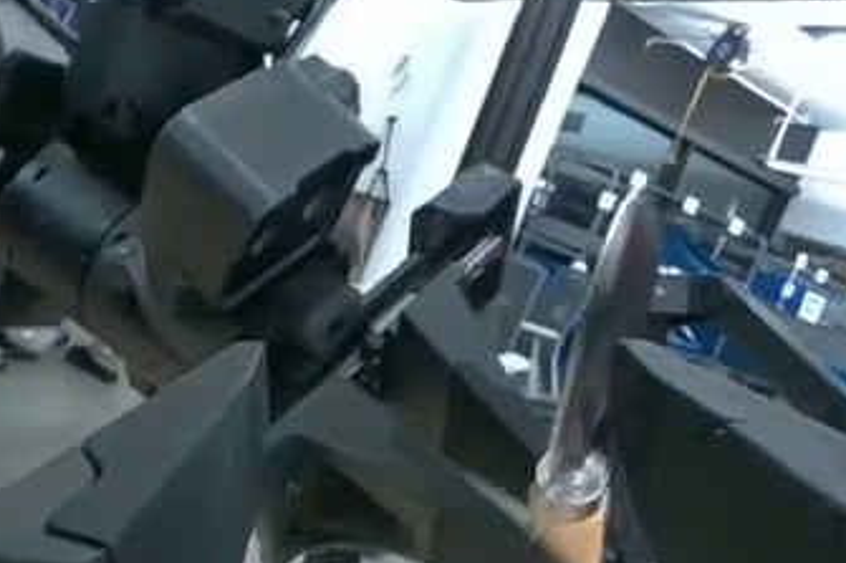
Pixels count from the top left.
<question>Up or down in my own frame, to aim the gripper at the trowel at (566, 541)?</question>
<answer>Shift down.</answer>
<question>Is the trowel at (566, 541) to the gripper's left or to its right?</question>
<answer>From what I can see, right.</answer>
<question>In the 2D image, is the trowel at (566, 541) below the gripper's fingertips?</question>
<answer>Yes.</answer>
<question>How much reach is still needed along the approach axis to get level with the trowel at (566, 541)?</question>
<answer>It's 0.055 metres.</answer>
